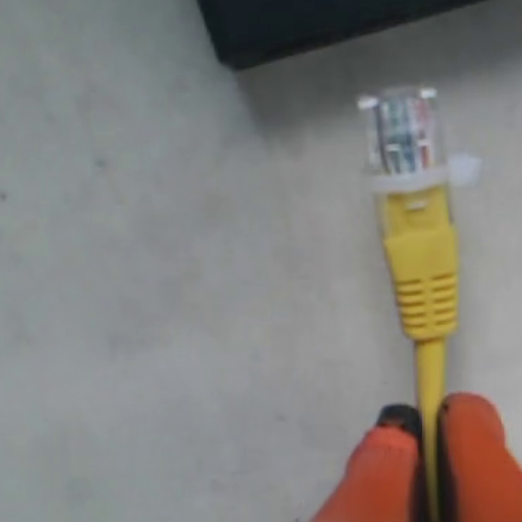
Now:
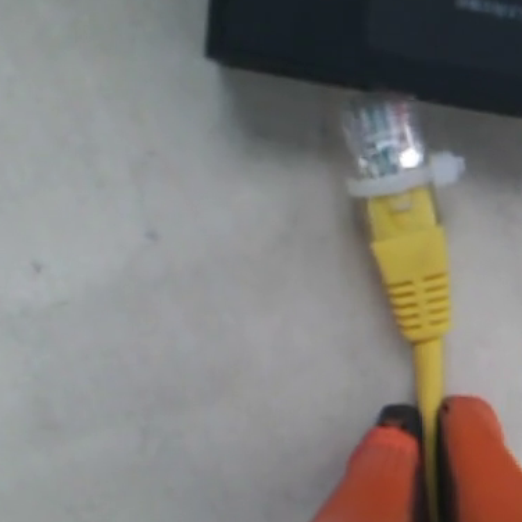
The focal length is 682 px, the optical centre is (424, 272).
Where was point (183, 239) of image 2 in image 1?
[123, 161]
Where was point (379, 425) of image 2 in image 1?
on the gripper
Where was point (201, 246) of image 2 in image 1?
[139, 166]
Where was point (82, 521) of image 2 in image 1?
[58, 420]
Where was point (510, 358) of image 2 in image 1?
hidden
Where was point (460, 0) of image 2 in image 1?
out of view
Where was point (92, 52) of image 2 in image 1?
out of view
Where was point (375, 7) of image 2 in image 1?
out of view
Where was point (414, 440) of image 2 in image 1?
on the gripper
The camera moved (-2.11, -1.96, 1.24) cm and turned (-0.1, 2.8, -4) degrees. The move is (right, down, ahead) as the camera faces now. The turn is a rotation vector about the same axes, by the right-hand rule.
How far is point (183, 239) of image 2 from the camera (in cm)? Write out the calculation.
Match in image 1: (123, 161)
Lens distortion: small
Corrected for the turn = (123, 161) rotated by (0.1, -2.8, 4) degrees = (91, 135)
Disparity in y = 135 - 239 = -104 px
Pixels from centre = 135 - 272 = -137 px
Depth = (focal length × move down - pixels from centre × move ahead) / disparity = (682 × (-1.96) - (-137) × 1.24) / (-104) = (-1336.72 - (-169.88)) / (-104) = -1166.84 / (-104) = 11.2 cm
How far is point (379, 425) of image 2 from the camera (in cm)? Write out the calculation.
Match in image 1: it moves with the camera, so can't triangulate
Estimated depth ≈ 10.7 cm
